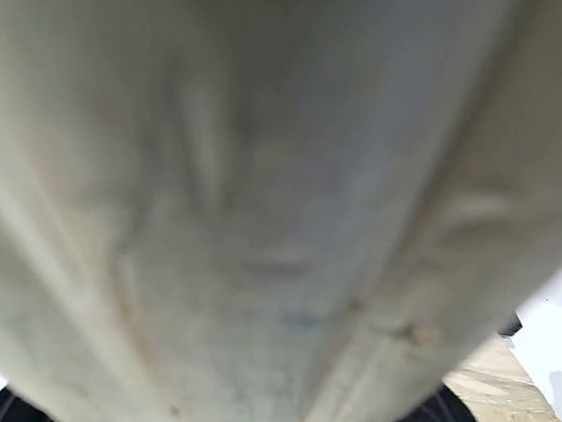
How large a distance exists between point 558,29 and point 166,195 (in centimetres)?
3.9

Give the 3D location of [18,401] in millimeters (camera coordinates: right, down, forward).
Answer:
(-41, 30, 51)

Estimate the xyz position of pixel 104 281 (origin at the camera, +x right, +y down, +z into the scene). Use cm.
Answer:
(-2.1, 0.8, 4.1)

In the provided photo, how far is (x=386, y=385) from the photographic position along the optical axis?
53 mm

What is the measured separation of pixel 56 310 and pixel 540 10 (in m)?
0.06

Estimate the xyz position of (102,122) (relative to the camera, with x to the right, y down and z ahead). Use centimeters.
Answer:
(-1.7, -0.8, 3.5)

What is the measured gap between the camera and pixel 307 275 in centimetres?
4.4

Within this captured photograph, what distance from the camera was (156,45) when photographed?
0.109ft

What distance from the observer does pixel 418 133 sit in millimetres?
39

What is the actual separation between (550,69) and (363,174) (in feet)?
0.06

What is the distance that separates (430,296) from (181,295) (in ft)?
0.10

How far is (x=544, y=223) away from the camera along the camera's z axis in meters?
0.04

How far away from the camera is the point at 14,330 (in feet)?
0.14

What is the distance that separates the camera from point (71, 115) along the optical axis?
3.4 cm

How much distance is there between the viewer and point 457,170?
41 mm

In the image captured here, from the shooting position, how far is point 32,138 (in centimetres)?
3.5
